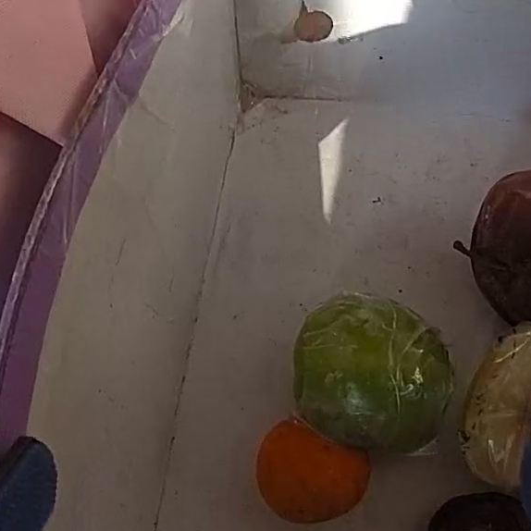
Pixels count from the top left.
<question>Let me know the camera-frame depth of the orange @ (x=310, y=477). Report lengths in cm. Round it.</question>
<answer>18</answer>
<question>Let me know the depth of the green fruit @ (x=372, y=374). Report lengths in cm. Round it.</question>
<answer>18</answer>
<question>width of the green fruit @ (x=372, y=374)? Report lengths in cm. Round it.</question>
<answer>5</answer>
